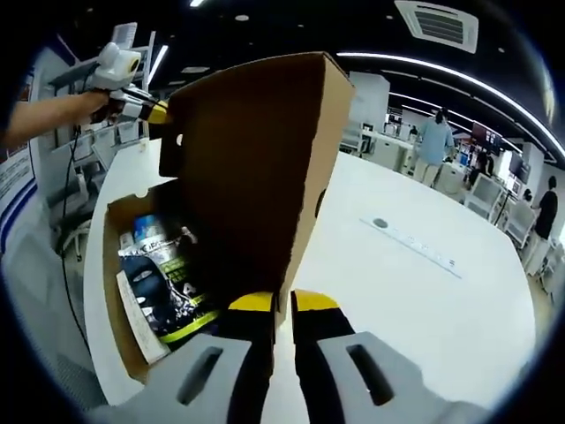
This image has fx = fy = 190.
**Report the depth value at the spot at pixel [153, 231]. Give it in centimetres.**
The spot at pixel [153, 231] sits about 24.0cm away.

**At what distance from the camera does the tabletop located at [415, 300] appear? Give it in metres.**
Looks like 0.214m.

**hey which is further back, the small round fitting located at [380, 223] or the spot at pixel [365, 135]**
The farther one is the spot at pixel [365, 135].

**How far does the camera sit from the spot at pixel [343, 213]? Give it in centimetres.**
I'd say 42.8cm.

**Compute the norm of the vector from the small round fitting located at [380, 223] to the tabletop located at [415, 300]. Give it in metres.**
0.220m or so.

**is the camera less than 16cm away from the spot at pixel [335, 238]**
No.

